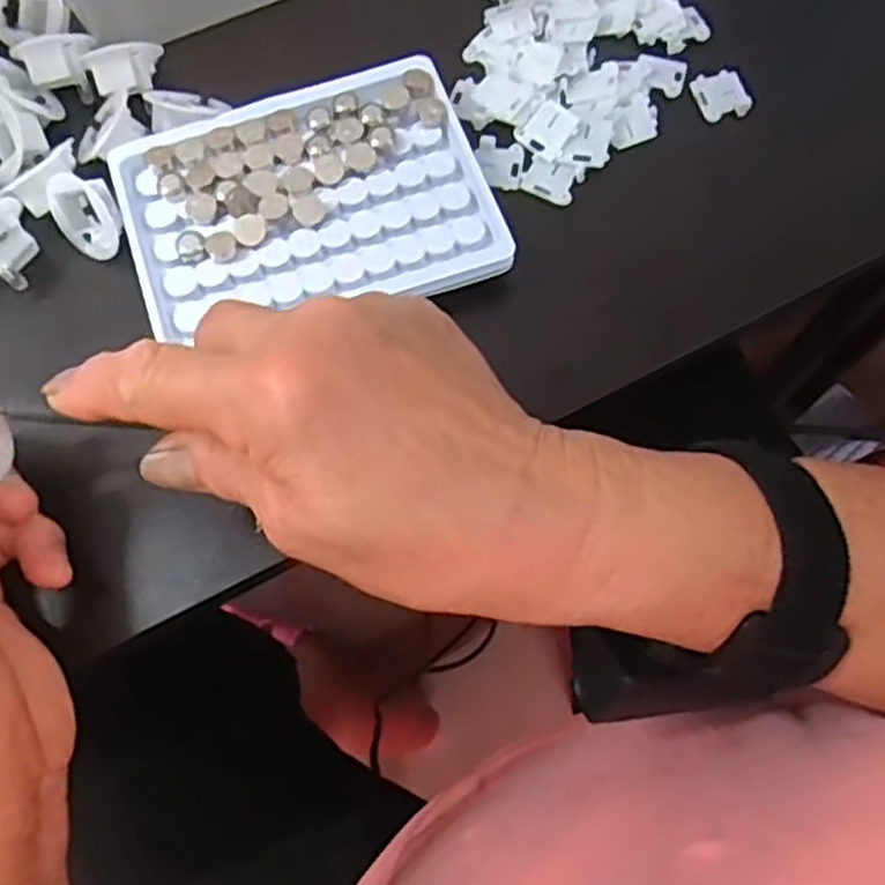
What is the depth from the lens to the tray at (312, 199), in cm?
30.8
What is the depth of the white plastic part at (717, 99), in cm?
33.3
